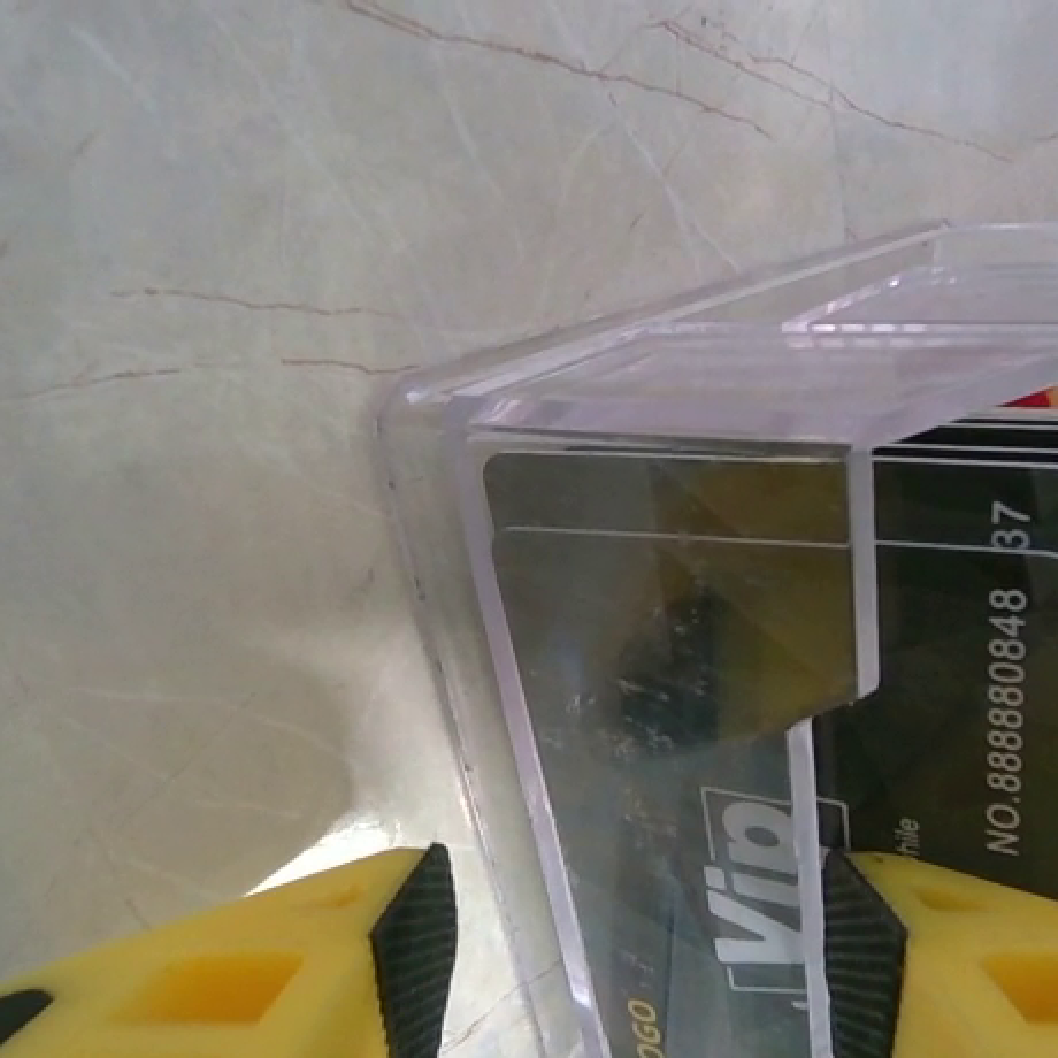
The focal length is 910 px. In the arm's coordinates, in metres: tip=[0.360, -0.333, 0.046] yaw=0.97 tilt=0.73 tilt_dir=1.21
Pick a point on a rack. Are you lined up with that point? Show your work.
Rack: at (668, 380)
Spot straight below the gripper: (580, 853)
Gap right in the image ≈ 0.010 m
Gap up in the image ≈ 0.051 m
Image right, in the arm's axes = (cos(yaw), sin(yaw)) = (cos(0.97), sin(0.97)) = (0.565, 0.825)
Image up, in the arm's axes = (-sin(yaw), cos(yaw)) = (-0.825, 0.565)
Move = gap right * image right + gap up * image up = 0.010 * (0.565, 0.825) + 0.051 * (-0.825, 0.565) = (-0.036, 0.037) m
Goal = tip + move = (0.360, -0.333) + (-0.036, 0.037) = (0.324, -0.296) m
Distance to move = sqrt((-0.036)^2 + 0.037^2) = 0.052 m
Lined up (within 0.02 m)? 0.052 >= 0.02, so no
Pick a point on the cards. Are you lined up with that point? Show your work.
Cards: at (990, 691)
Spot straight below the gripper: (580, 853)
Gap right in the image ≈ 0.015 m
Gap up in the image ≈ 0.028 m
Image right, in the arm's axes = (cos(yaw), sin(yaw)) = (cos(0.97), sin(0.97)) = (0.565, 0.825)
Image up, in the arm's axes = (-sin(yaw), cos(yaw)) = (-0.825, 0.565)
Move = gap right * image right + gap up * image up = 0.015 * (0.565, 0.825) + 0.028 * (-0.825, 0.565) = (-0.015, 0.028) m
Goal = tip + move = (0.360, -0.333) + (-0.015, 0.028) = (0.345, -0.305) m
Distance to move = sqrt((-0.015)^2 + 0.028^2) = 0.032 m
Lined up (within 0.02 m)? 0.032 >= 0.02, so no
